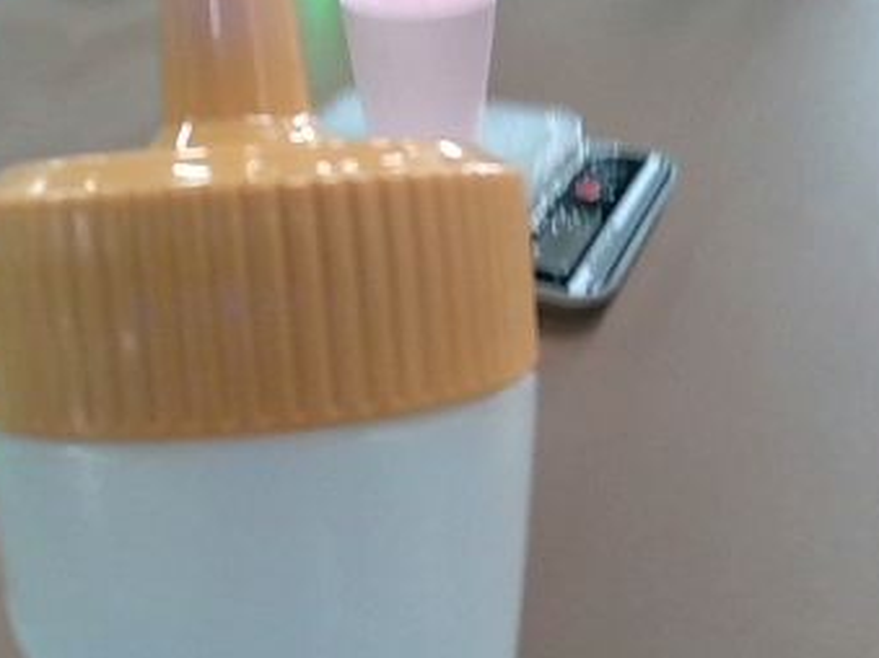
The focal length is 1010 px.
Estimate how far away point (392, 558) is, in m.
0.072
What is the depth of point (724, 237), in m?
0.517
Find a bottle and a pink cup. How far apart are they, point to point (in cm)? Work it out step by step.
Bottle: pixel (250, 332), depth ~ 6.5 cm
Pink cup: pixel (416, 9), depth ~ 46.8 cm
Gap across the image ~ 17.7 cm
Depth gap = 46.8 - 6.5 = 40.3 cm
Distance = sqrt(gap across the image**2 + depth gap**2) = sqrt(17.7**2 + 40.3**2) = 44.0 cm
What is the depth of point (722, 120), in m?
0.623
